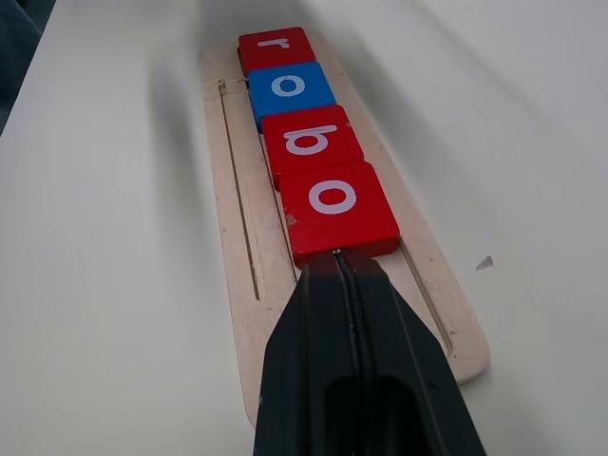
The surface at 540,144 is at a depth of 154 millimeters.
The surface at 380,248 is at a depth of 111 millimeters.
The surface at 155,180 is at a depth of 153 millimeters.
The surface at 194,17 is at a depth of 223 millimeters.
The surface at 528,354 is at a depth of 103 millimeters.
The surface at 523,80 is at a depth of 180 millimeters.
